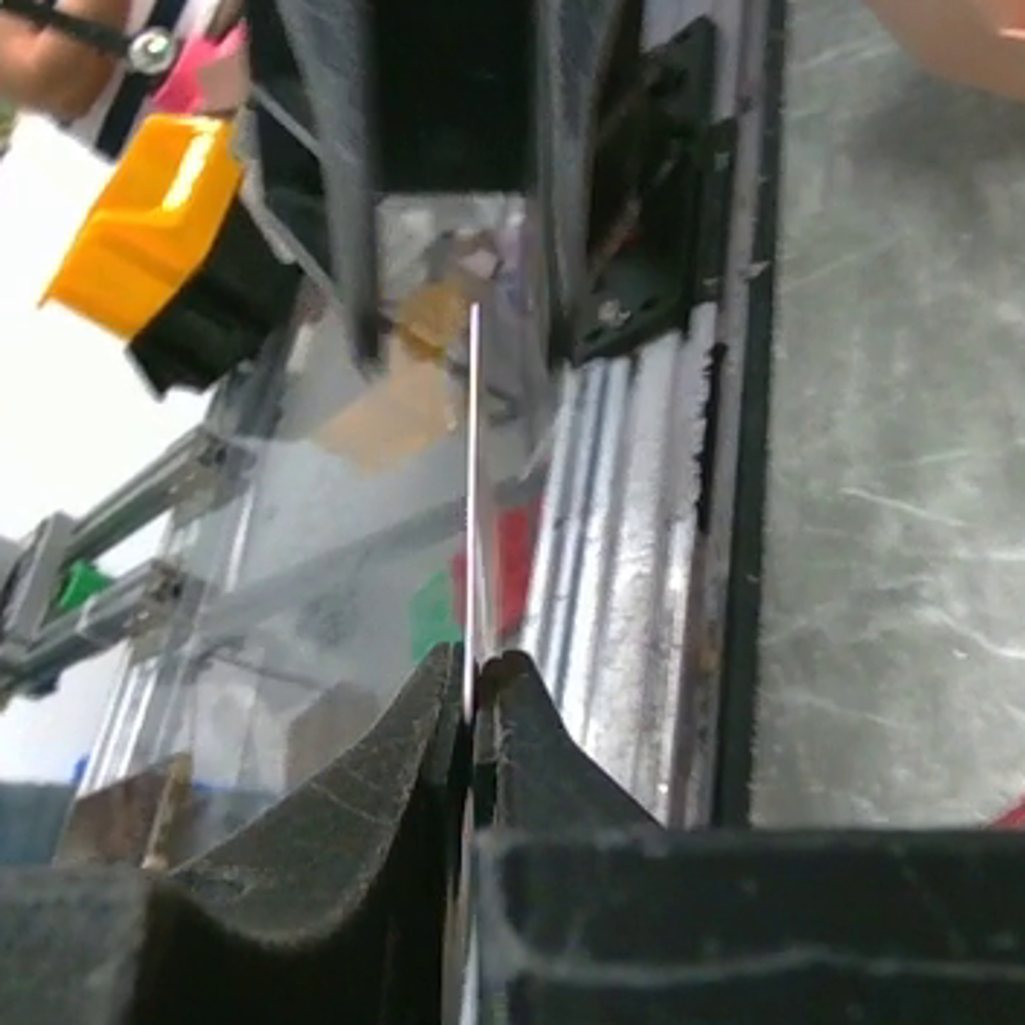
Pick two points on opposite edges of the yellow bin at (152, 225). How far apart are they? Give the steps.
Actual size: about 18.7 cm
Opposite edges: (98, 327), (209, 116)
Apparent size = sqrt((209 - 98)^2 + (327 - 116)^2) = 238 px
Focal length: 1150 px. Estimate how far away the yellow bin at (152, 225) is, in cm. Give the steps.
Depth = focal length * actual size / apparent size = 1150 * 18.7 / 238 = 90.4 cm
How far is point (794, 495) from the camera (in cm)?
39.9
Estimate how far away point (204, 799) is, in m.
0.657
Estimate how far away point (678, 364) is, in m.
0.484
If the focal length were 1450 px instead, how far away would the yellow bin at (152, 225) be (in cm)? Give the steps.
Depth = focal length * actual size / apparent size = 1450 * 18.7 / 238 = 113.9 cm
